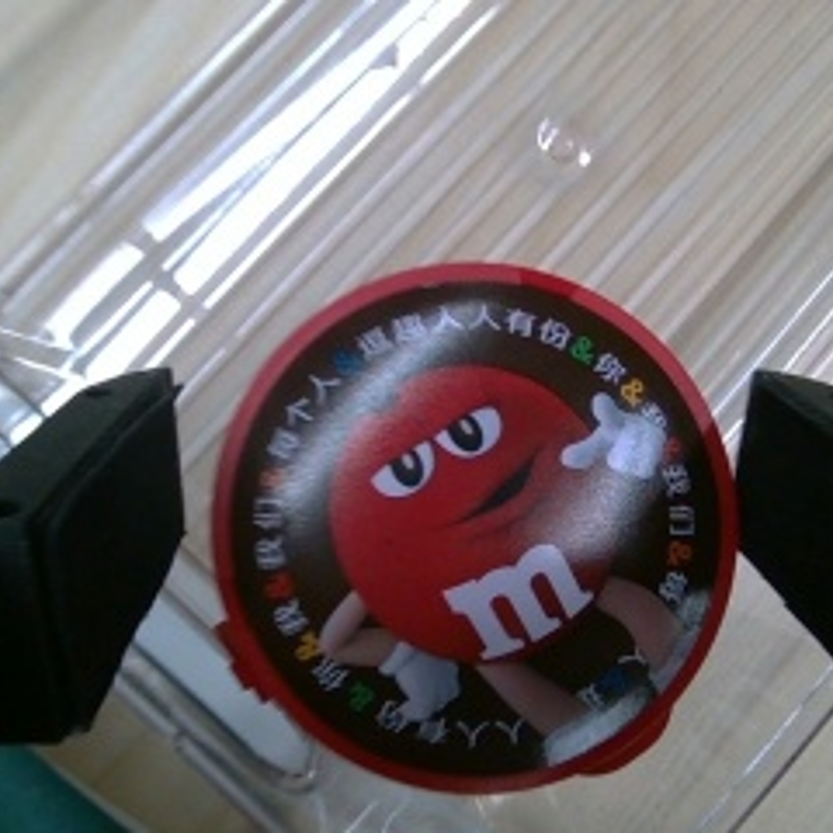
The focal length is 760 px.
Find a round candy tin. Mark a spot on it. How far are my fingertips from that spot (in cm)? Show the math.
Where the fingertips would meet: at (473, 430), depth ≈ 11.2 cm
Round candy tin: at (473, 511), depth ≈ 8.1 cm
Forward = object depth − fingertip depth = 8.1 − 11.2 = -3.1 cm
Right of the fingertips ≈ -0.3 cm
Down from the fingertips ≈ 0.8 cm
Distance = √(forward² + right² + down²) = √((-3.1)² + (-0.3)² + 0.8²) = 3.2 cm
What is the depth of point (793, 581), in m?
0.087
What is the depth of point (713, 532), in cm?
8.2
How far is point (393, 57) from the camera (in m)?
0.182
